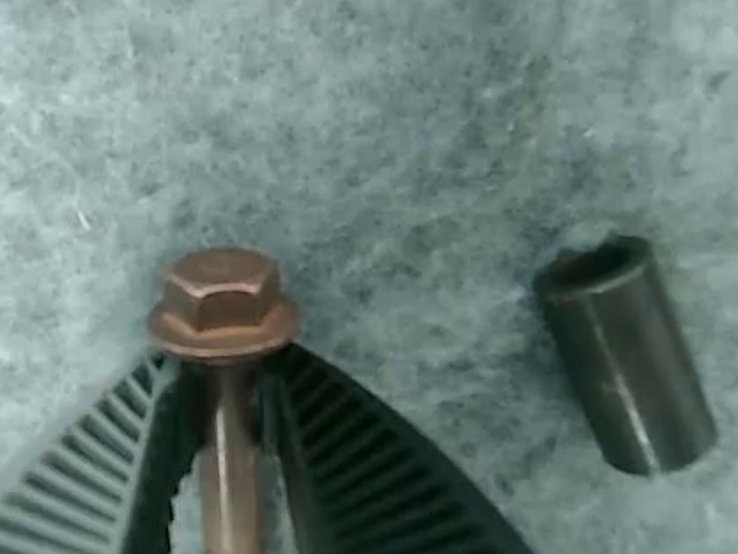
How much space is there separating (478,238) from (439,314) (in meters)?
0.014

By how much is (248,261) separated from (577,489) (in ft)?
0.250

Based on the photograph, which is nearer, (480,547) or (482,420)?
(480,547)

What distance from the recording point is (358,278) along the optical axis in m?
0.130

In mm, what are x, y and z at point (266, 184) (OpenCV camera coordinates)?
(-16, -14, 124)

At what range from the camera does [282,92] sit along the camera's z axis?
0.120 metres

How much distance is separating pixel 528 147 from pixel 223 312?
0.055 meters

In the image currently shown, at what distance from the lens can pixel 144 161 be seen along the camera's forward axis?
0.119 m

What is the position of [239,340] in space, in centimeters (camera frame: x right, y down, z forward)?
(-1.7, 0.9, 10.7)

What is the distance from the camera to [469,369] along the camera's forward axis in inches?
5.43

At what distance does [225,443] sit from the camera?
116mm

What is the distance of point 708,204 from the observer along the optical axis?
0.136 m

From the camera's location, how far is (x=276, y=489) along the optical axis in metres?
0.130

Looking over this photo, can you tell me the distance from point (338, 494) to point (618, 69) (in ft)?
0.254

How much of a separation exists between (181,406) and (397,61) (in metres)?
0.060

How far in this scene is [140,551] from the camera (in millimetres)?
90

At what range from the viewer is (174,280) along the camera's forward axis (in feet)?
0.352

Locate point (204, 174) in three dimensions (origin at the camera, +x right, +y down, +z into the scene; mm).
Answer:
(-25, -16, 122)

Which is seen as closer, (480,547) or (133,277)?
(480,547)

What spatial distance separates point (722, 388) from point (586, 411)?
2.8 cm
